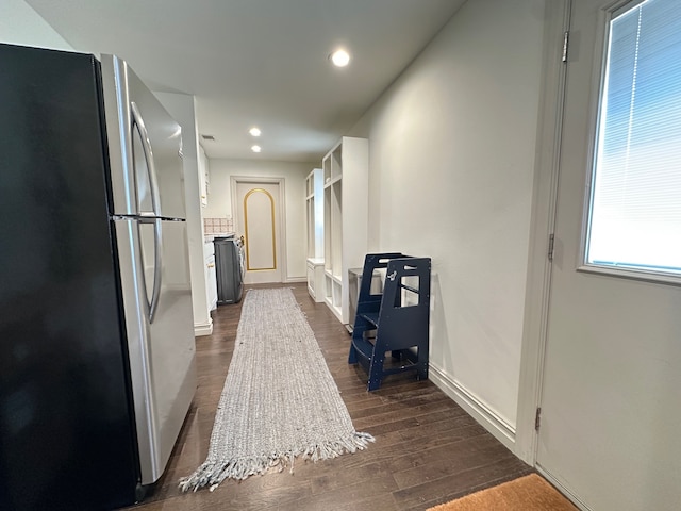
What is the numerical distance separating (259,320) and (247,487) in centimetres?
222

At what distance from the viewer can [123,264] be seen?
3.44ft

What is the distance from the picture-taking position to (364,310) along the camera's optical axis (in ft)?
7.84

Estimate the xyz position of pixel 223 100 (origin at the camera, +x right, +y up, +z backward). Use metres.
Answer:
(-1.17, 1.56, -2.79)

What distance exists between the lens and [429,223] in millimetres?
2086

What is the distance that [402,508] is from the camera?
114 cm

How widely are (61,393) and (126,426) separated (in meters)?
0.26

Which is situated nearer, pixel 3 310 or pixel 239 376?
pixel 3 310

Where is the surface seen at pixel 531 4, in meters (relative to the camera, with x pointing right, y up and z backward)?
(0.87, 1.14, -1.26)

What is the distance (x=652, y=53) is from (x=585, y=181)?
41 centimetres

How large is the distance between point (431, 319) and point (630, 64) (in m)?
1.65

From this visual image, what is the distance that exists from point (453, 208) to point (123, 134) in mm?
1731

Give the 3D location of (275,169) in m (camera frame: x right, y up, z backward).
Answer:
(-1.28, 1.68, -5.44)

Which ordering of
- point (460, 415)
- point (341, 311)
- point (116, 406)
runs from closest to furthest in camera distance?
point (116, 406), point (460, 415), point (341, 311)

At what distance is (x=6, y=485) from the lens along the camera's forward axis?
101 centimetres

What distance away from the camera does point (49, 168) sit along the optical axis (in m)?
0.98

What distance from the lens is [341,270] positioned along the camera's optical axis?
11.3ft

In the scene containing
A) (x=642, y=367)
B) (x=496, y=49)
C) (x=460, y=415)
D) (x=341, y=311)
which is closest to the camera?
(x=642, y=367)

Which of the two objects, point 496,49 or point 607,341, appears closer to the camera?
point 607,341

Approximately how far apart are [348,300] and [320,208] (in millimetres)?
1936

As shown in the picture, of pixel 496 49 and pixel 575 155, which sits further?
pixel 496 49

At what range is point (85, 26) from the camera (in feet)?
5.78

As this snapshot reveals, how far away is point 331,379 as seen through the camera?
2.10m
